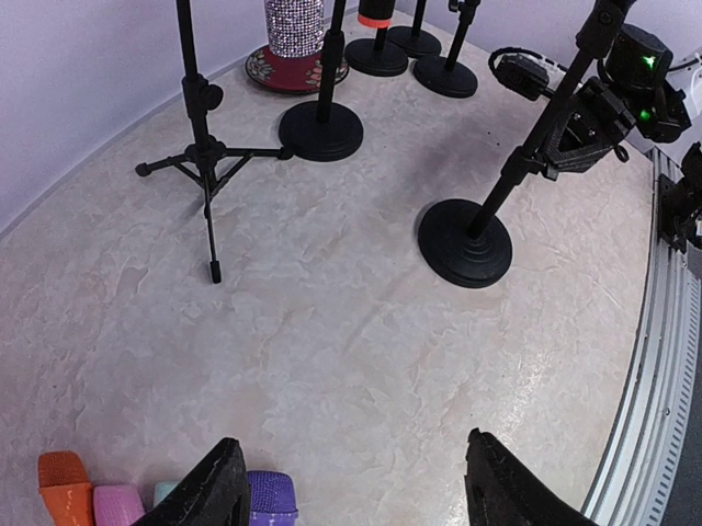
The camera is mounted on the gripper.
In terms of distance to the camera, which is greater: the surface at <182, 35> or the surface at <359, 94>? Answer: Probably the surface at <359, 94>.
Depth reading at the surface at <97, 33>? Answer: 33.6 centimeters or so.
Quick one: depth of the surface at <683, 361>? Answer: It's about 38.7 centimeters away.
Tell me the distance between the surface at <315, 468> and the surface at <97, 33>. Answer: 52.6 centimeters
